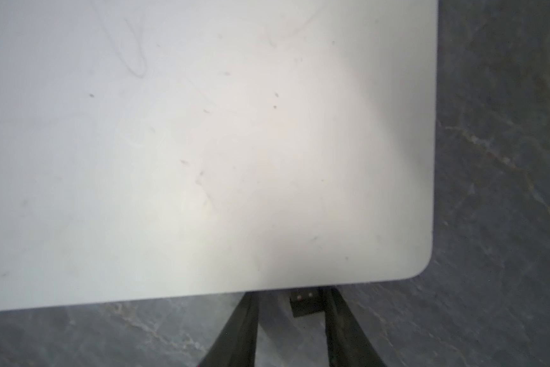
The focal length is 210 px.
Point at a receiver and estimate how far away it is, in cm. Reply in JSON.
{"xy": [304, 304], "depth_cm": 9.2}
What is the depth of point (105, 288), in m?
0.082
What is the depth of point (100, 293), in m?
0.083
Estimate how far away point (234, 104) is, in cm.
7.5
